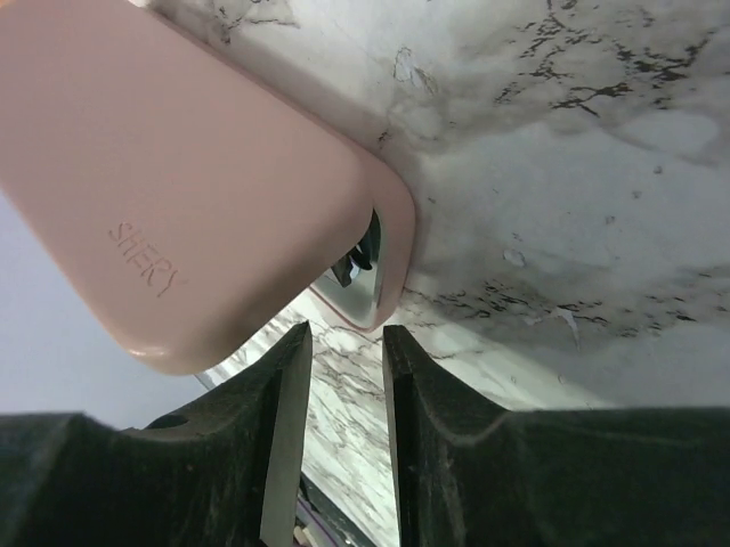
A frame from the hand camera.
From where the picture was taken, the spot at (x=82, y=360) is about 734 millimeters away.
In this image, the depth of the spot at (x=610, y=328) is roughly 104 millimeters.
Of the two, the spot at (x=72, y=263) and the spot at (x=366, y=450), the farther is the spot at (x=366, y=450).
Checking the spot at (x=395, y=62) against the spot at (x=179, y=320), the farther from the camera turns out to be the spot at (x=395, y=62).
